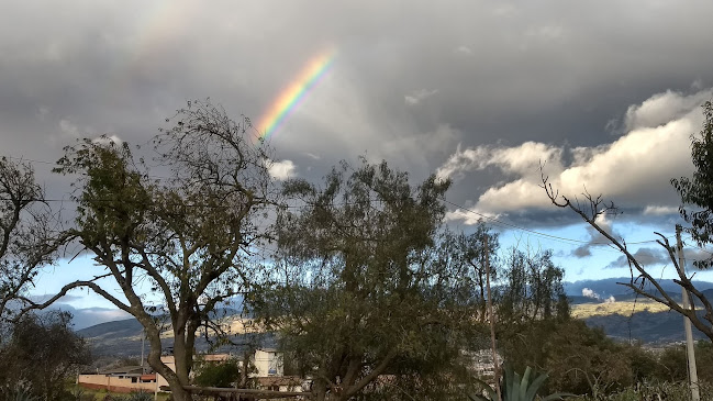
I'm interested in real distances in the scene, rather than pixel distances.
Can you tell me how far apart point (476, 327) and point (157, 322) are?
412 inches

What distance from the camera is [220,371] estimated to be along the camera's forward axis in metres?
29.4

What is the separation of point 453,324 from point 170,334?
9.04 m

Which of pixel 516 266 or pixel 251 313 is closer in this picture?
pixel 251 313

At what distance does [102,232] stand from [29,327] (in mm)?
21770

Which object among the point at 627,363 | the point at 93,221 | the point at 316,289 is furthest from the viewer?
the point at 627,363

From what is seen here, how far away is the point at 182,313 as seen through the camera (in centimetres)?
1490

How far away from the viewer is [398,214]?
20562 millimetres

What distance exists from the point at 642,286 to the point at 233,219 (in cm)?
1248

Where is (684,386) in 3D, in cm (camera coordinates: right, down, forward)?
(499, 282, 835)

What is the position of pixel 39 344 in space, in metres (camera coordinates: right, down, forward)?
(-20.98, 9.51, 36.34)

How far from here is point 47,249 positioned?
1544cm

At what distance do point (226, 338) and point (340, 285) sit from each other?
4273mm

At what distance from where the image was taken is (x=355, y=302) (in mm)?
17500

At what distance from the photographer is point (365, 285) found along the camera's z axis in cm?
1805

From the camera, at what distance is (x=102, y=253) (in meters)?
15.5

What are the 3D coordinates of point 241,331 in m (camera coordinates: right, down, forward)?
(-3.59, 4.07, 17.11)

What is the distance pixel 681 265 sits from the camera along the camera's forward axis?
54.2ft

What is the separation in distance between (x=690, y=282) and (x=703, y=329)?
1.46ft

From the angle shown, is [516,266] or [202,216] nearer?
[202,216]

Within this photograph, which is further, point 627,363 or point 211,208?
point 627,363

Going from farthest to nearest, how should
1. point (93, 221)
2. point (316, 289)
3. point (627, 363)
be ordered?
1. point (627, 363)
2. point (316, 289)
3. point (93, 221)

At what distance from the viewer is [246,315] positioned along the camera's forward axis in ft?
54.6
